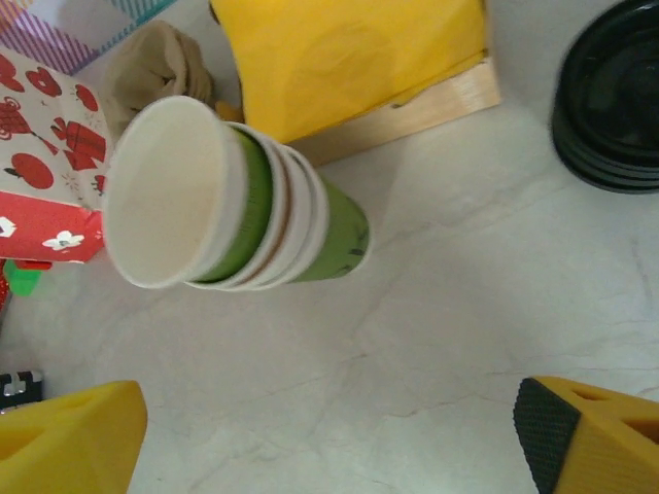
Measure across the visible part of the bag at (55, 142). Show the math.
Real size ≈ 23.3 cm
Edges: (55, 71), (55, 260)
Size in the image = 260 - 71 = 189 px
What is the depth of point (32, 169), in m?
0.39
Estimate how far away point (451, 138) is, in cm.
29.6
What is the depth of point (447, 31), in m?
0.27
